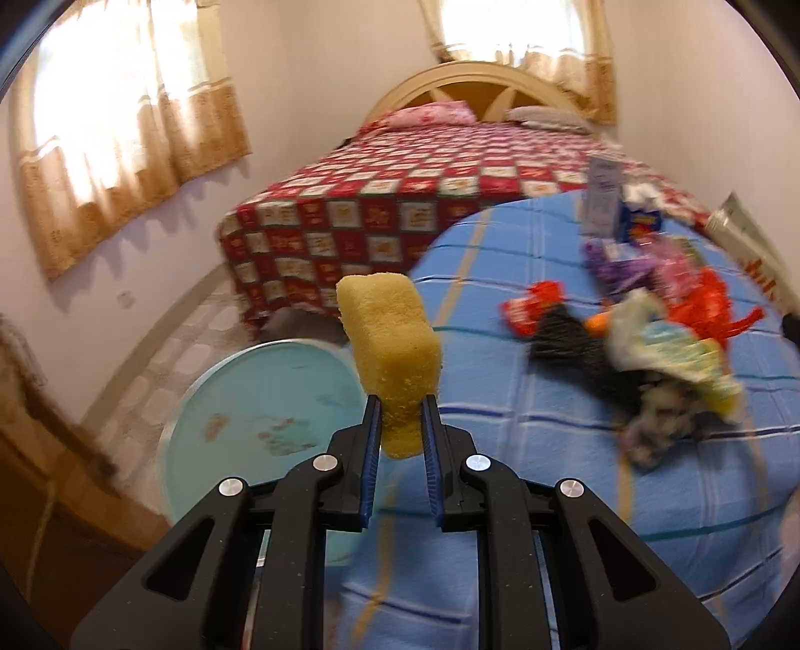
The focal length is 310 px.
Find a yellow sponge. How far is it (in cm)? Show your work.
Position in the image: (395, 346)
Endpoints: (359, 372), (440, 347)
Size in pixels = √((440 − 359)² + (372 − 347)²) = 85 px
Physical size ≈ 3.4 cm
Distance from the camera = focal length × physical size ÷ size in pixels = 310 × 3.4 ÷ 85 = 12.4 cm
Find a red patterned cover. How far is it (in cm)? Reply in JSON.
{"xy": [368, 208], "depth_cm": 75.0}
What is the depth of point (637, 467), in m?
0.142
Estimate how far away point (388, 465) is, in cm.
22.4
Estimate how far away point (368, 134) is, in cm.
189.0
